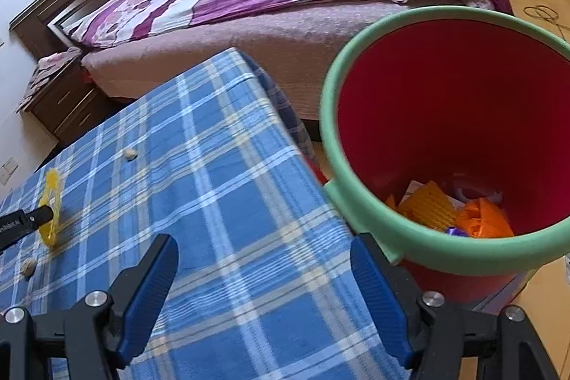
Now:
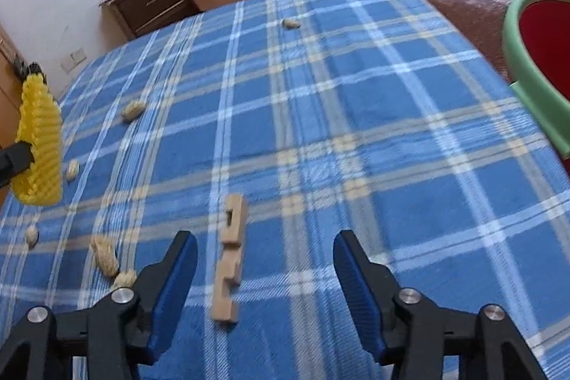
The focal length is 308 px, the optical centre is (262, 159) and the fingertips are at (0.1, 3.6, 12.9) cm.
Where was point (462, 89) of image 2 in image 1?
[262, 212]
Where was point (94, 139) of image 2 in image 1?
[11, 292]
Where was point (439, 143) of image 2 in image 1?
[228, 291]
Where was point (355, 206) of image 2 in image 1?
[160, 362]
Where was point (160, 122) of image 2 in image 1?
[45, 279]
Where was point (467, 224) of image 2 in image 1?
[249, 374]
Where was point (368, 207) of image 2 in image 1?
[168, 362]
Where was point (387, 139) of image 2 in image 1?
[182, 294]
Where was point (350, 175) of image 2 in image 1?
[156, 333]
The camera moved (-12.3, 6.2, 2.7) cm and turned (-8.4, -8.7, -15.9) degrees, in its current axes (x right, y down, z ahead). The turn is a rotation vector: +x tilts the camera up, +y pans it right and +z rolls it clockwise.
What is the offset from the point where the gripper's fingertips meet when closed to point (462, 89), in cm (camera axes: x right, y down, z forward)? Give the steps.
Same point in image 1: (262, 212)
Lens distortion: too large to triangulate
Depth: about 19.1 cm
Right of the camera: about 15.0 cm
Down from the camera: about -5.2 cm
Offset = (right, down, depth) - fingertips = (15.0, -5.2, 19.1) - (0.1, 3.6, 12.9) = (14.9, -8.8, 6.2) cm
Between the fingers? no
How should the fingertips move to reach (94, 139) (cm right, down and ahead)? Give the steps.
Same point in image 1: (11, 292)
Lens distortion: too large to triangulate
Depth: about 30.6 cm
Right of the camera: about -18.7 cm
Down from the camera: about -2.2 cm
Offset = (right, down, depth) - fingertips = (-18.7, -2.2, 30.6) - (0.1, 3.6, 12.9) = (-18.8, -5.8, 17.7) cm
Between the fingers? no
